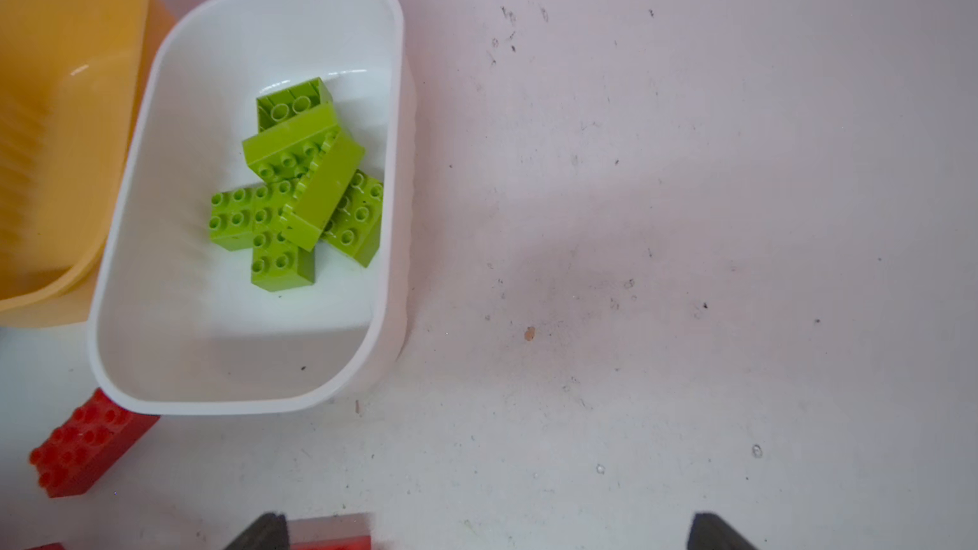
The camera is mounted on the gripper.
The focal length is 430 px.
**Question:** Down or up in the picture: which way must the studs-up red lego at (x=83, y=447) go to end up at the lime green brick at (x=283, y=150)?
**Answer:** up

**Question:** Would the fingertips overshoot the green lego at (x=279, y=105) if the gripper advanced 61 centimeters?
**Answer:** yes

**Question:** Where the green lego at (x=279, y=105) currently is, that's where the lime green brick at (x=283, y=150) should go; what's the move in the camera's left/right, up/down and forward/back directions? (in centimetres)
**Answer:** 1.2 to the left, then 3.5 up, then 1.9 forward

**Question:** In the photo, does the studs-up red lego at (x=83, y=447) sit to the right or to the left of the fingertips?
**Answer:** left

